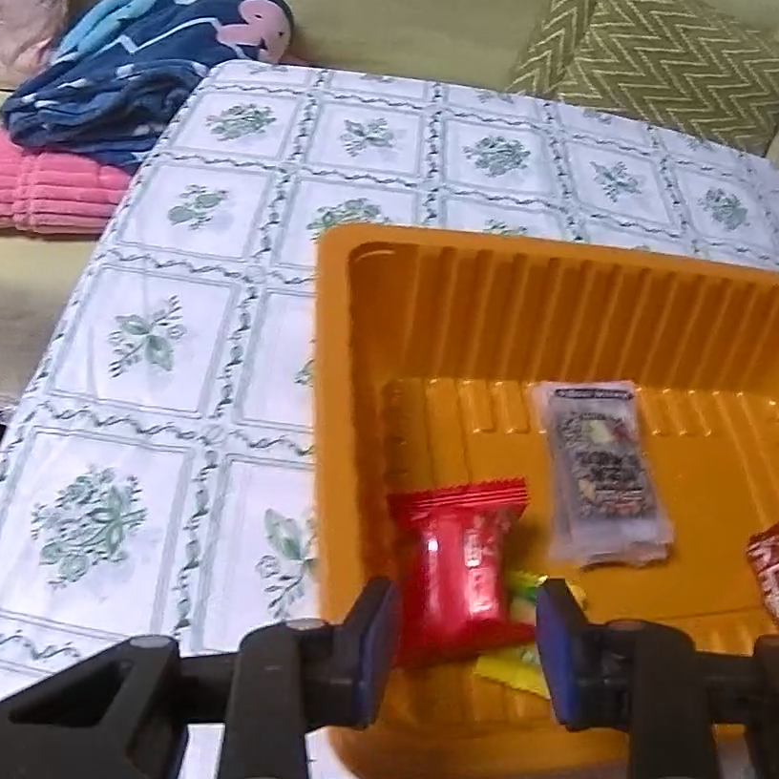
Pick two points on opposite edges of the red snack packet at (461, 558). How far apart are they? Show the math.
Physical span ≈ 6.2 cm
Opposite edges: (457, 485), (467, 658)
Span in the image = √((467 − 457)² + (658 − 485)²) = 173 px
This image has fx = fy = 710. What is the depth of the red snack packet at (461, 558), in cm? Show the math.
Depth = focal length × physical span ÷ span in the image = 710 × 6.2 ÷ 173 = 25.4 cm
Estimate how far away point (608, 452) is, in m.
0.291
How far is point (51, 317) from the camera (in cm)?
80.9
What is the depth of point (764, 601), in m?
0.288
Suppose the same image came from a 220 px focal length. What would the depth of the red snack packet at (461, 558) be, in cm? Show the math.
Depth = focal length × physical span ÷ span in the image = 220 × 6.2 ÷ 173 = 7.9 cm
